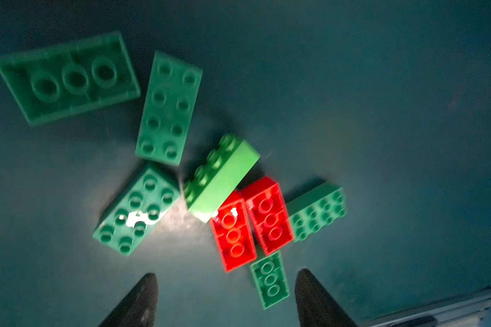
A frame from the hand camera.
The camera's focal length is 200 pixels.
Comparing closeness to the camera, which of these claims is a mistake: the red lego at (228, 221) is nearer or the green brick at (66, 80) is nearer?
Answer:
the red lego is nearer
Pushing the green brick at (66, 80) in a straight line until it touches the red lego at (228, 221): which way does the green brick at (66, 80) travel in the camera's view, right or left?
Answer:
right
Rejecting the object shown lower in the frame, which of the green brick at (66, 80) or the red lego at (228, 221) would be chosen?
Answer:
the green brick
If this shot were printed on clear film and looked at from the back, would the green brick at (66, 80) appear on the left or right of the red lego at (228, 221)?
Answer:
right
